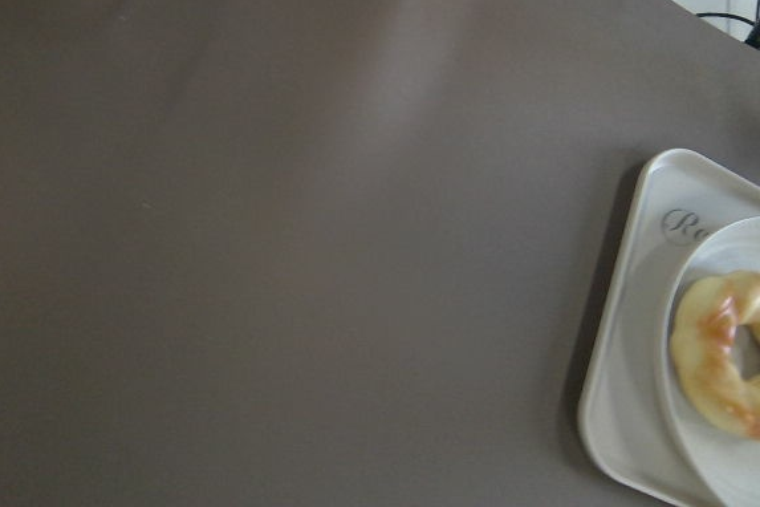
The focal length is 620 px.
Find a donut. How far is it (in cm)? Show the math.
Pixel: (720, 304)
Edge pixels: (714, 276), (714, 425)
Span in pixels = 425 - 276 = 149 px
Actual span ≈ 9.0 cm
Distance = focal length × actual span / span in pixels = 620 × 9.0 / 149 = 37.4 cm
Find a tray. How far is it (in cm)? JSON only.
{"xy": [687, 195], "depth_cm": 41.5}
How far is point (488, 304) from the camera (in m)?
0.364
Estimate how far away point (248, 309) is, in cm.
32.7
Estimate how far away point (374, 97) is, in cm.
37.0
